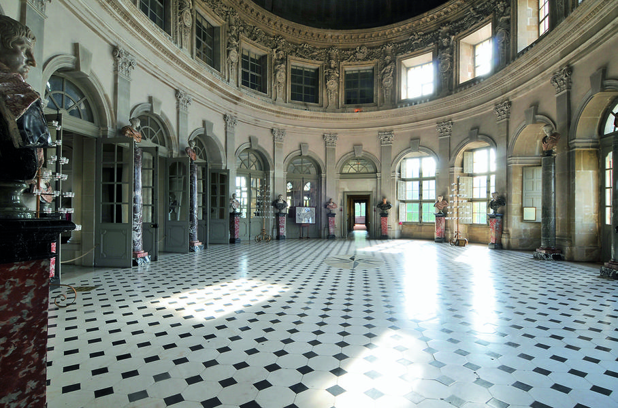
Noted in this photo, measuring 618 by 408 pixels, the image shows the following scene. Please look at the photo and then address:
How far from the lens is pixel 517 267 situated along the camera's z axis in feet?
26.9

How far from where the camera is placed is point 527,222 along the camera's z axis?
38.4ft

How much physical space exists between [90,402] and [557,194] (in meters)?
11.1

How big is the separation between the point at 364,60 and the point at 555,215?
11.1 meters

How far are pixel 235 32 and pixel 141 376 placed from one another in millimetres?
13665

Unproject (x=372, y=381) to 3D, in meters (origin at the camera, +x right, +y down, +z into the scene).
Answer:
(0.54, 1.51, 2.81)

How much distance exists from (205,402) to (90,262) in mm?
6756

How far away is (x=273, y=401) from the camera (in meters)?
2.53

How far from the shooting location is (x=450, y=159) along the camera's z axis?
14383 millimetres

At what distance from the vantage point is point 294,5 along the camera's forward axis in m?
16.0

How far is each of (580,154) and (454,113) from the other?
6.09m

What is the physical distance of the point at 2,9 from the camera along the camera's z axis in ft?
15.7

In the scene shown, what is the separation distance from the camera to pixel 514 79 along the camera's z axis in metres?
11.4

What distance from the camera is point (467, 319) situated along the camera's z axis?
4.34 metres

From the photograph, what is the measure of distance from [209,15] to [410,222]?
486 inches

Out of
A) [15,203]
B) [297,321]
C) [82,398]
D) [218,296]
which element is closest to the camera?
[15,203]

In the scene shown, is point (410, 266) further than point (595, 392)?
Yes

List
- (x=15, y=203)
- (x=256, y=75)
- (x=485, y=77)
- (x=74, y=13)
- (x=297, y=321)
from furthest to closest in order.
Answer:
(x=256, y=75)
(x=485, y=77)
(x=74, y=13)
(x=297, y=321)
(x=15, y=203)

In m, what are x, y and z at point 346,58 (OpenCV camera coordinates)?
(1.88, -7.26, 16.47)

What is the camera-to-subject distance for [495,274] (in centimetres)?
729

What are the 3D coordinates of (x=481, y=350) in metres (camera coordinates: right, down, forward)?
(1.78, 1.51, 3.41)

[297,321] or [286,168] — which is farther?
[286,168]

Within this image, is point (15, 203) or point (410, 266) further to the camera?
point (410, 266)
